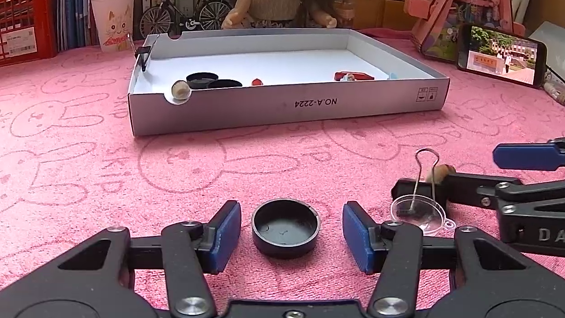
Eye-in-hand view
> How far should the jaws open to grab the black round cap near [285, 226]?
It's about 3.3 centimetres across.
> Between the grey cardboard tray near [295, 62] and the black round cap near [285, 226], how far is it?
approx 29.8 centimetres
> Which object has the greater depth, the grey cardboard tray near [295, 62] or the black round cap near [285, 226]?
The grey cardboard tray.
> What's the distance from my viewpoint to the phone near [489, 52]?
I'd say 47.5 centimetres.
